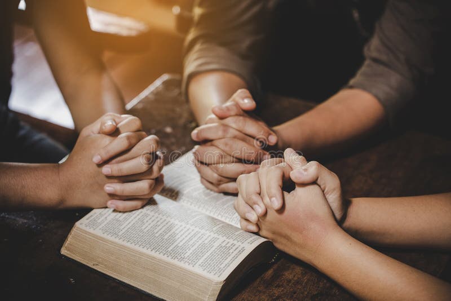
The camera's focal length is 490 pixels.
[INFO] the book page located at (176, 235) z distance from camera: 0.527 m
